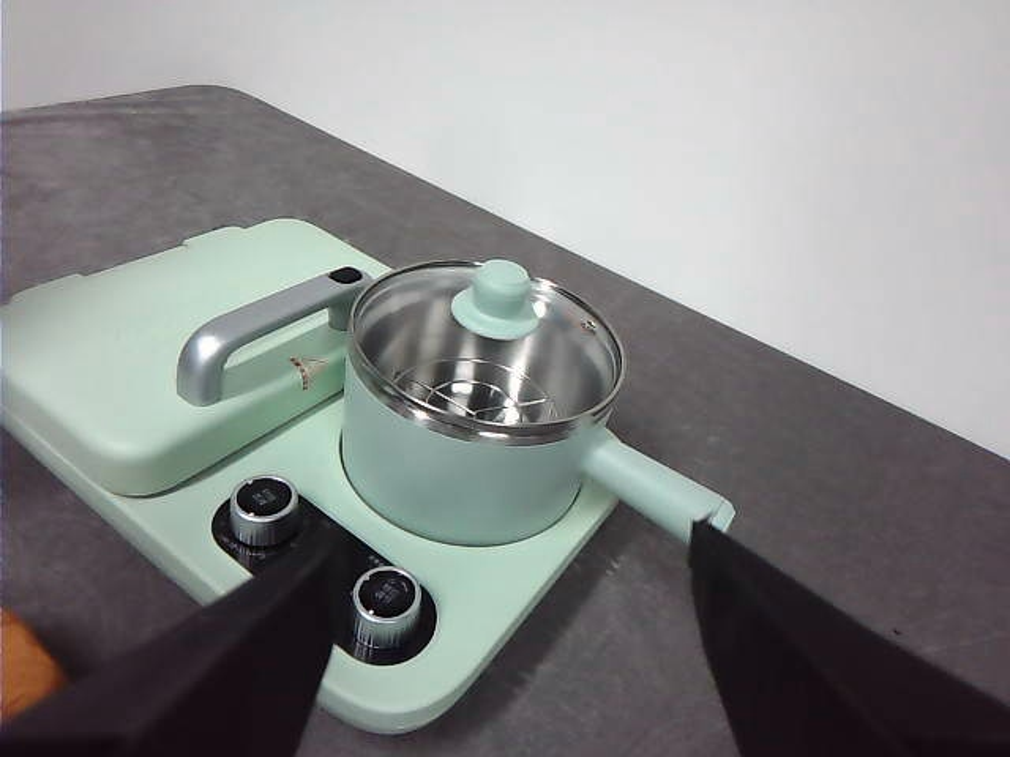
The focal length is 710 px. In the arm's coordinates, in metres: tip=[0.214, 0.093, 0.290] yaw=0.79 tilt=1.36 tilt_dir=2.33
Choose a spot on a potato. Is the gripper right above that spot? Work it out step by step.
Potato: pixel (24, 663)
Where the gripper would land: below the image
Gap right in the image ~ -0.181 m
Gap up in the image ~ 0.103 m
Image right, in the arm's axes = (cos(yaw), sin(yaw)) = (cos(0.79), sin(0.79)) = (0.704, 0.710)
Image up, in the arm's axes = (-sin(yaw), cos(yaw)) = (-0.710, 0.704)
Move = gap right * image right + gap up * image up = -0.181 * (0.704, 0.710) + 0.103 * (-0.710, 0.704) = (-0.201, -0.056) m
New position = tip + move = (0.214, 0.093) + (-0.201, -0.056) = (0.013, 0.037) m
Length of the move = sqrt((-0.201)**2 + (-0.056)**2) = 0.209 m
Lined up (within 0.02 m)? 0.209 >= 0.02, so no
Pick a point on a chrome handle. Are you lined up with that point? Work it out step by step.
Chrome handle: pixel (251, 330)
Where the gripper would land: below the image
Gap right in the image ~ -0.129 m
Gap up in the image ~ 0.259 m
Image right, in the arm's axes = (cos(yaw), sin(yaw)) = (cos(0.79), sin(0.79)) = (0.704, 0.710)
Image up, in the arm's axes = (-sin(yaw), cos(yaw)) = (-0.710, 0.704)
Move = gap right * image right + gap up * image up = -0.129 * (0.704, 0.710) + 0.259 * (-0.710, 0.704) = (-0.275, 0.091) m
New position = tip + move = (0.214, 0.093) + (-0.275, 0.091) = (-0.061, 0.184) m
Length of the move = sqrt((-0.275)**2 + 0.091**2) = 0.290 m
Lined up (within 0.02 m)? 0.290 >= 0.02, so no
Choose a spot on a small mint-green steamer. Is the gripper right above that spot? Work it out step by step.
Small mint-green steamer: pixel (456, 451)
Where the gripper would land: below the image
Gap right in the image ~ -0.008 m
Gap up in the image ~ 0.187 m
Image right, in the arm's axes = (cos(yaw), sin(yaw)) = (cos(0.79), sin(0.79)) = (0.704, 0.710)
Image up, in the arm's axes = (-sin(yaw), cos(yaw)) = (-0.710, 0.704)
Move = gap right * image right + gap up * image up = -0.008 * (0.704, 0.710) + 0.187 * (-0.710, 0.704) = (-0.138, 0.126) m
New position = tip + move = (0.214, 0.093) + (-0.138, 0.126) = (0.076, 0.219) m
Length of the move = sqrt((-0.138)**2 + 0.126**2) = 0.187 m
Lined up (within 0.02 m)? 0.187 >= 0.02, so no
